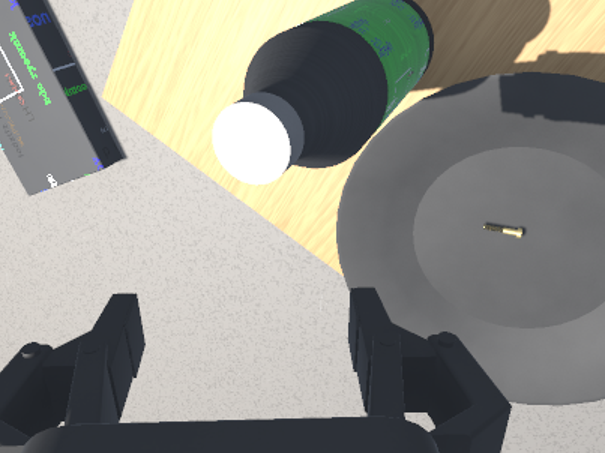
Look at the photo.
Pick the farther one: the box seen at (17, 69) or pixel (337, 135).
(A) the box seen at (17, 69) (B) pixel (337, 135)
A
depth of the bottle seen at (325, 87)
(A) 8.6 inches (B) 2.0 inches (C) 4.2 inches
A
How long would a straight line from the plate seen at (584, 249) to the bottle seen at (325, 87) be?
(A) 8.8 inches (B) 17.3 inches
A
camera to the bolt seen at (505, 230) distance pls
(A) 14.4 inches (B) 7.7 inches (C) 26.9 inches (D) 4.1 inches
A
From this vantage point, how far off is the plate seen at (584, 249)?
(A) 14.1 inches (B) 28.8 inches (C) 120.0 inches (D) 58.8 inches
A
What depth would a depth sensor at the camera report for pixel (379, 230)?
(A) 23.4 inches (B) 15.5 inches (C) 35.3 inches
B
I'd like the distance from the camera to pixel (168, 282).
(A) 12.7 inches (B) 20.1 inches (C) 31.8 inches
B
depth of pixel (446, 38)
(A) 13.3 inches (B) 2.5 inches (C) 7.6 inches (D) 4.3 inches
A
